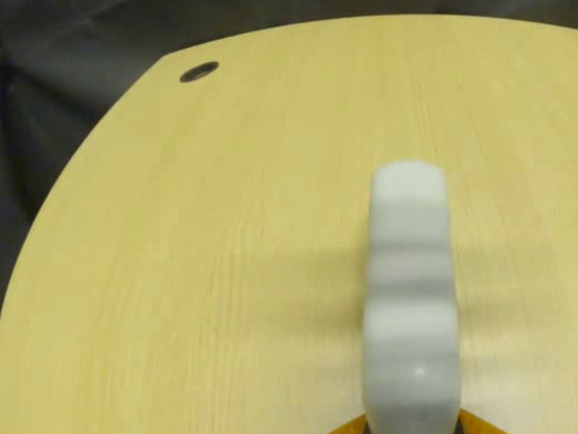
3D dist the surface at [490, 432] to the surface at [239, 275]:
7.2 inches
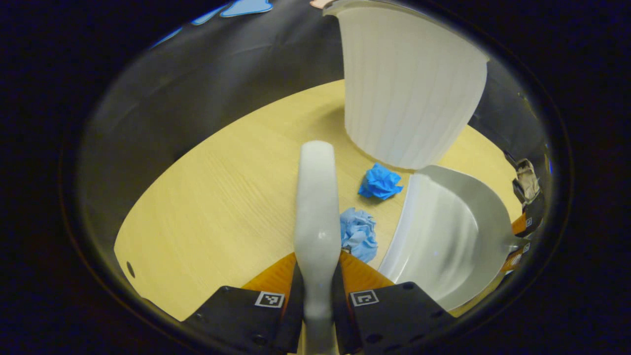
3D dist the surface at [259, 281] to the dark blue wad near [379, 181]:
6.2 inches
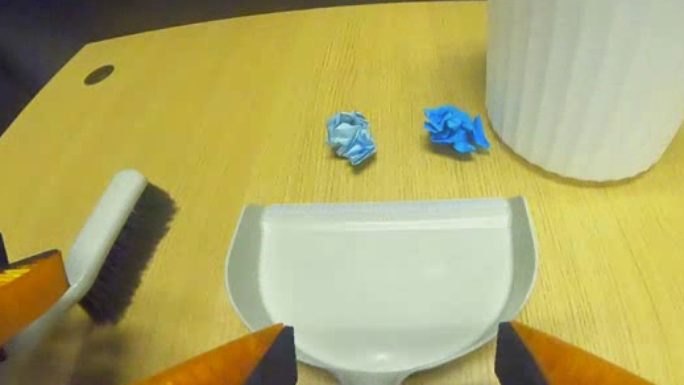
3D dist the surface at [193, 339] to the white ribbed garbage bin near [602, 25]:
13.6 inches
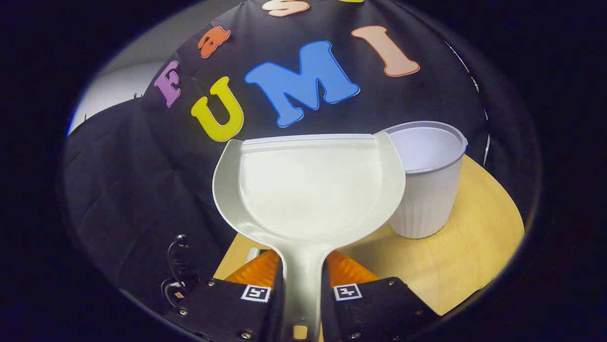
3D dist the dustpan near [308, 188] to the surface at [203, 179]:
30.6 inches
